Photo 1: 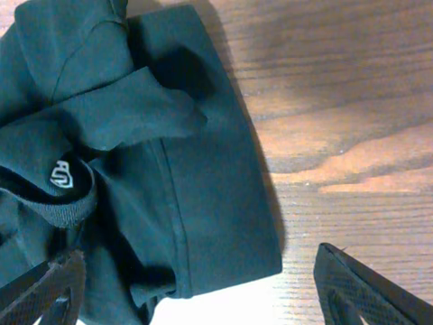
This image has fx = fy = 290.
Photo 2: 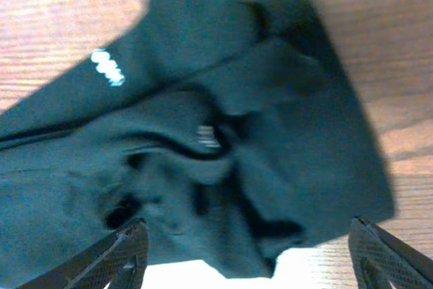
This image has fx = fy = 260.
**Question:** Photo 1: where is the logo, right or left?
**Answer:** left

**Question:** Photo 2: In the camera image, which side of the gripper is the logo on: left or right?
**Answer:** left

